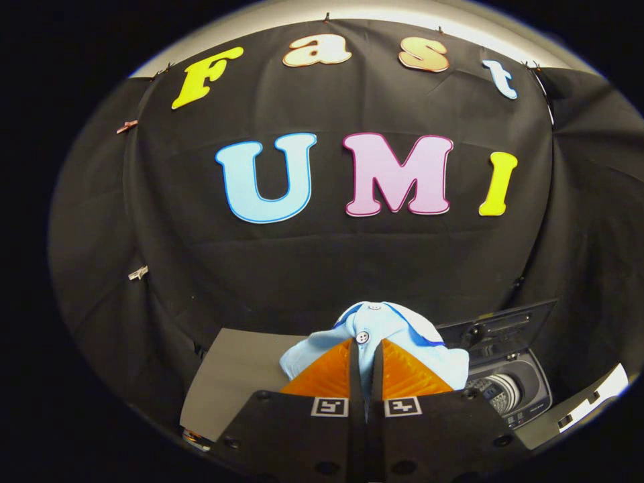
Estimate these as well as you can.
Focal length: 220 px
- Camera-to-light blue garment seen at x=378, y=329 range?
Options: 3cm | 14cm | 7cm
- 14cm
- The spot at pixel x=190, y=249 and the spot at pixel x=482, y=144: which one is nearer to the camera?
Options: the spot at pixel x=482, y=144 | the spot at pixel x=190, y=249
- the spot at pixel x=482, y=144
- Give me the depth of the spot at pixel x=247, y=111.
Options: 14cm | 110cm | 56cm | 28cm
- 56cm
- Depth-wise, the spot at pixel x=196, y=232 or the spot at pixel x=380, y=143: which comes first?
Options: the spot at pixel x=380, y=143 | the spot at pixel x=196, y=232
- the spot at pixel x=380, y=143
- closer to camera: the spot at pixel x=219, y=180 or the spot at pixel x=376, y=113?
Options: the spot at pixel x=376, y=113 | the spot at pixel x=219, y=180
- the spot at pixel x=376, y=113
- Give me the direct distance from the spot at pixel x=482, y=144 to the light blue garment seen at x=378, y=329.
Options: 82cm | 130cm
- 82cm
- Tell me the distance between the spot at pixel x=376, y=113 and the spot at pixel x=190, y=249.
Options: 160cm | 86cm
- 86cm
